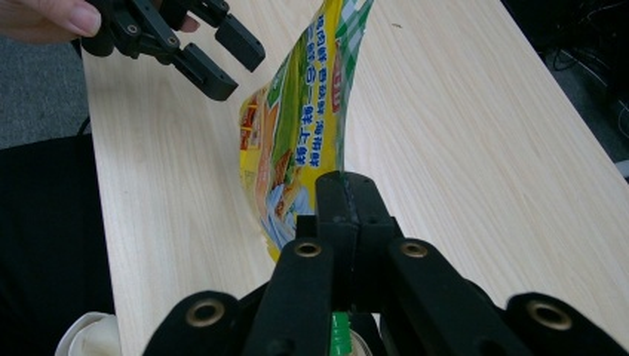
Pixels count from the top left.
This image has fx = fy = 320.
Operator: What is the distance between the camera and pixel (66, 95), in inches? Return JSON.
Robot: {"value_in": 37}
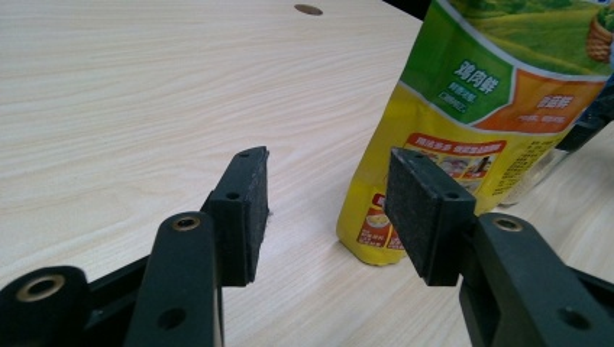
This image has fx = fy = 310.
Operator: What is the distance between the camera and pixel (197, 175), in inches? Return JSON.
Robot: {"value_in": 8}
